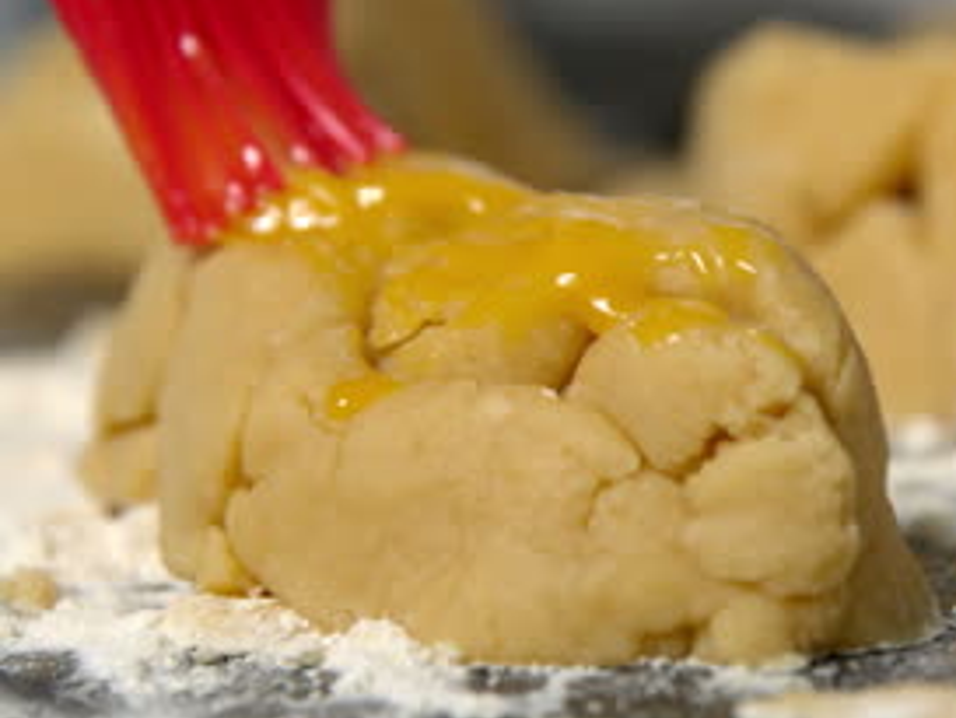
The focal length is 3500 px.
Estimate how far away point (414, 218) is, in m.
0.35
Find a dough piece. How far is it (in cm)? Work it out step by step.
Pixel: (516, 429)
Edges: (117, 351), (880, 492)
Size in pixels = √((880 - 117)² + (492 - 351)²) = 776 px
Physical size ≈ 7.3 cm
Depth = focal length × physical size / size in pixels = 3500 × 7.3 / 776 = 32.9 cm
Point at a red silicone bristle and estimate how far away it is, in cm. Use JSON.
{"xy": [208, 26], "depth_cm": 36.6}
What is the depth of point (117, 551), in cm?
36.8
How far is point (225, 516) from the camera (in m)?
0.34
